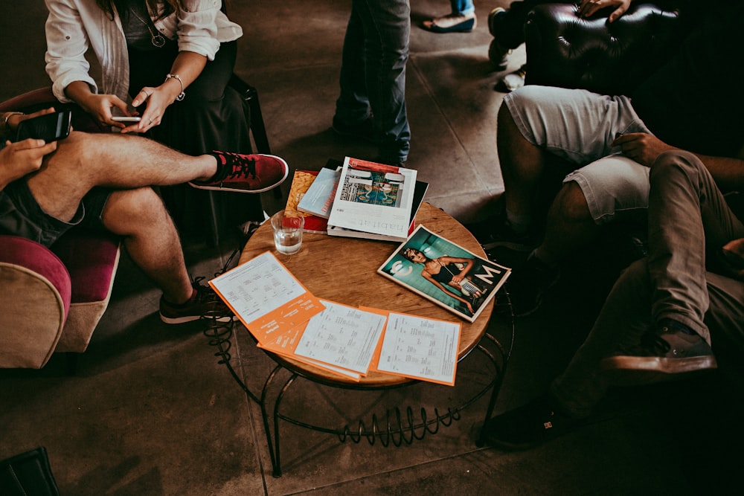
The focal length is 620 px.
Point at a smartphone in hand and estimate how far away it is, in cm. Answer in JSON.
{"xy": [46, 127], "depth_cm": 147.5}
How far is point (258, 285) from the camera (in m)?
1.359
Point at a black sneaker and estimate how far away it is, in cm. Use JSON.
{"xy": [664, 353], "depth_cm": 127.1}
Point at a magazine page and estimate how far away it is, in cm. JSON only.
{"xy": [446, 273], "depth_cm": 140.5}
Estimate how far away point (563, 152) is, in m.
1.792
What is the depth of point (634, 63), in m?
1.857
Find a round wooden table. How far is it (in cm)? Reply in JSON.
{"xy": [366, 285], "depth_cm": 137.9}
